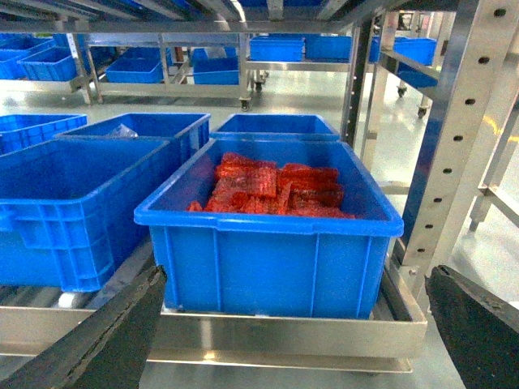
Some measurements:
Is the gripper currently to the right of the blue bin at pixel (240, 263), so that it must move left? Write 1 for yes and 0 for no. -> 1
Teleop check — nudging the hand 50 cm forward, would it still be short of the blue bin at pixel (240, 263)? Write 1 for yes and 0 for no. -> 0
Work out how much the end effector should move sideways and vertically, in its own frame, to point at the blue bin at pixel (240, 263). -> left: 4.8 cm; down: 22.8 cm
